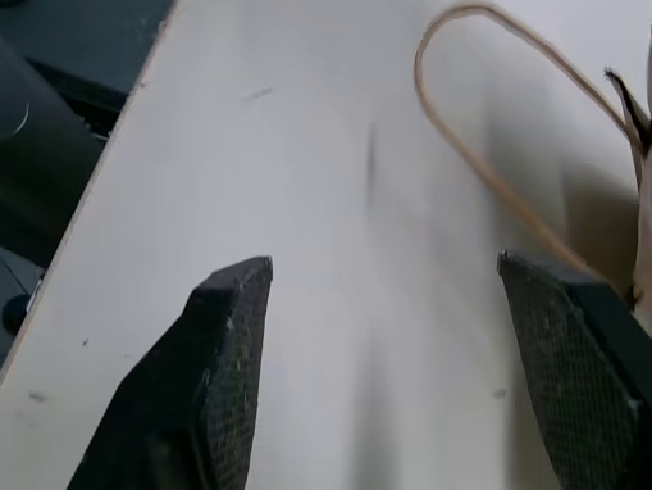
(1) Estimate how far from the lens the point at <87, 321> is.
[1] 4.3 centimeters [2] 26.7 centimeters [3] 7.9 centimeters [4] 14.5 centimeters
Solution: [4] 14.5 centimeters
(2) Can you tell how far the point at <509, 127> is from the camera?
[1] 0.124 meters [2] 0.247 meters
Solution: [2] 0.247 meters
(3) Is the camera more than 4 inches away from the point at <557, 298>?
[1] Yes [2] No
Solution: [2] No
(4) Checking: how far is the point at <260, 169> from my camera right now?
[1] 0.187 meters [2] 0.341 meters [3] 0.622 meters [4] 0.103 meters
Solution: [1] 0.187 meters
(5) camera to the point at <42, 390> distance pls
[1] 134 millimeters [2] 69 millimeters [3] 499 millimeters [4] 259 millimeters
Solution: [1] 134 millimeters
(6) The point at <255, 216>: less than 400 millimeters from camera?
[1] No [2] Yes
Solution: [2] Yes
